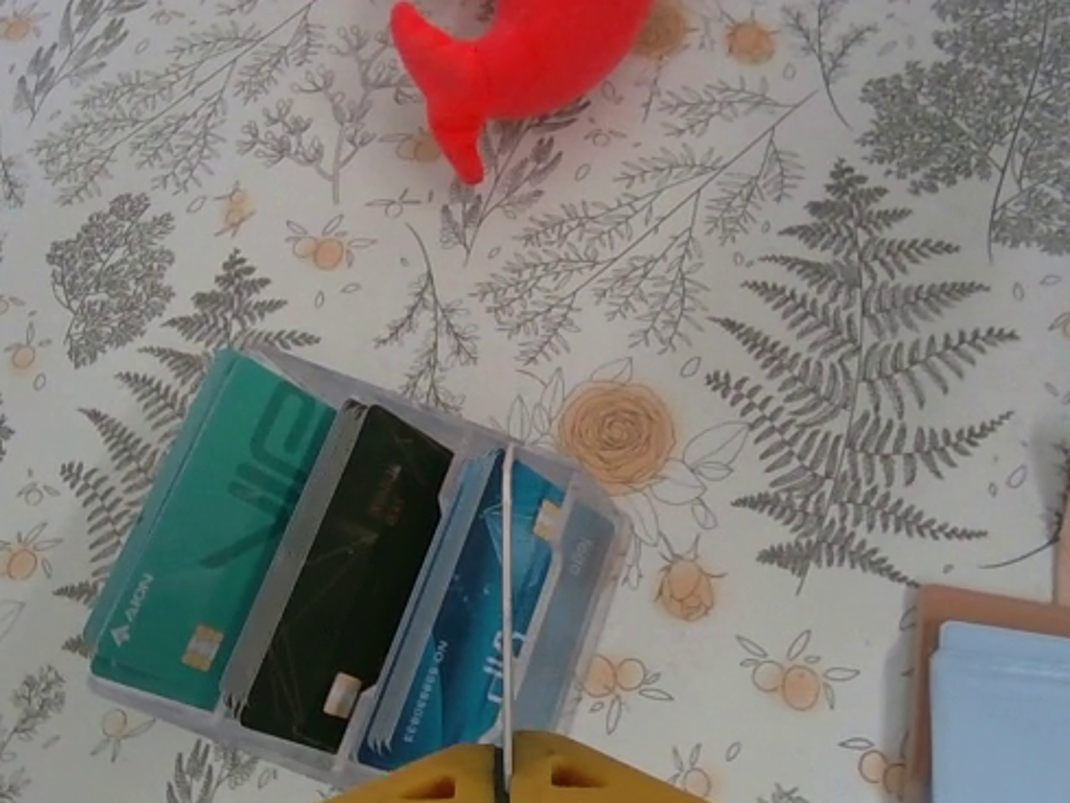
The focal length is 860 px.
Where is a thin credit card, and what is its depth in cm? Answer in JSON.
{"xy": [370, 545], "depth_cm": 23.5}
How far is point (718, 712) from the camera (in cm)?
26.1
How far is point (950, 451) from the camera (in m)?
0.280
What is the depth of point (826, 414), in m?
0.288
